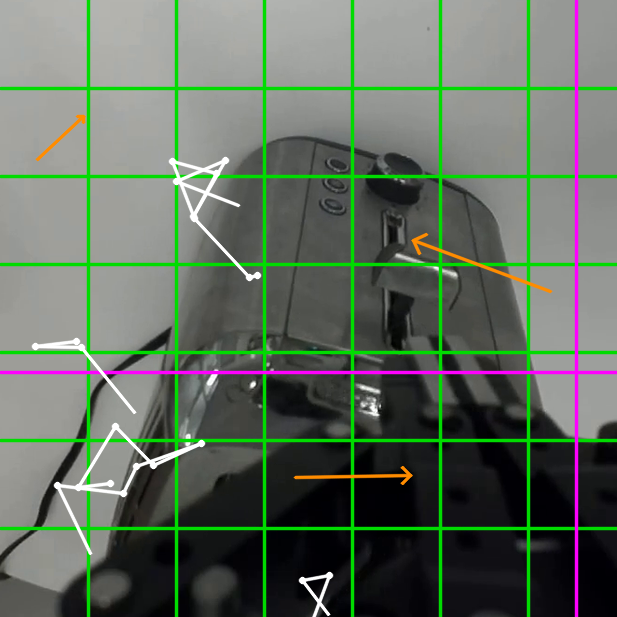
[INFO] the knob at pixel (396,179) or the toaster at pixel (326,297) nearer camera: toaster
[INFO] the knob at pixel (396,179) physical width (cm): 2.5
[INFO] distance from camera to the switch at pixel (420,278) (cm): 25.3
